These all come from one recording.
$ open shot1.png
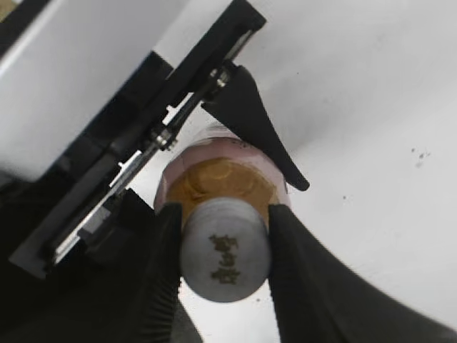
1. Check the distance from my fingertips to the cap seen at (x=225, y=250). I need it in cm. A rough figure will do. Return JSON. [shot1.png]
{"estimate_cm": 2}
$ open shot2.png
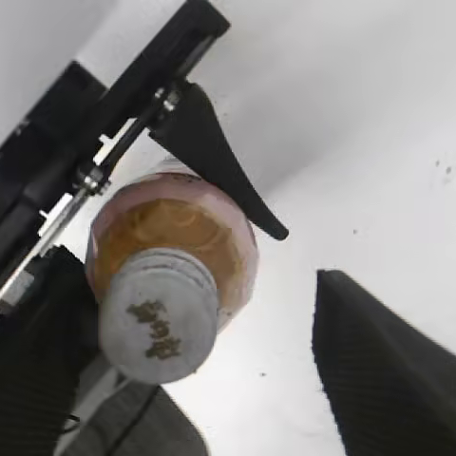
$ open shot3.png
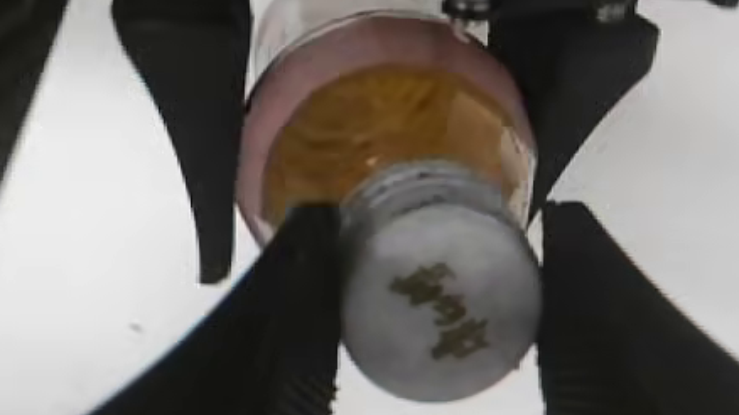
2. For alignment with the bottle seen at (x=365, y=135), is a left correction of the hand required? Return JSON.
{"estimate": true}
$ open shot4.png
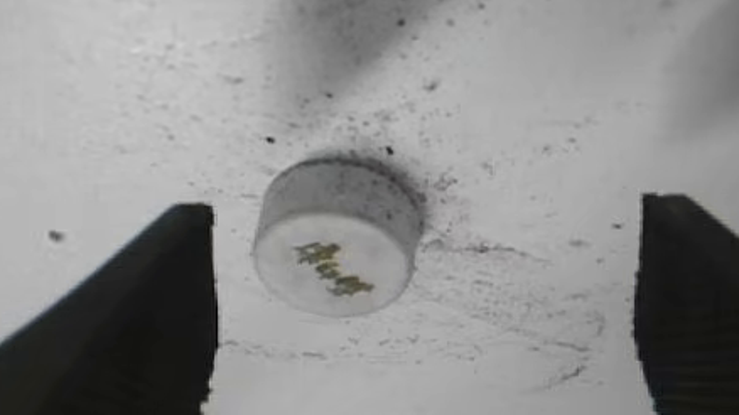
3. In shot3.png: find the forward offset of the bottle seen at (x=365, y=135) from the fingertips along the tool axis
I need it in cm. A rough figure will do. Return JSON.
{"estimate_cm": 3}
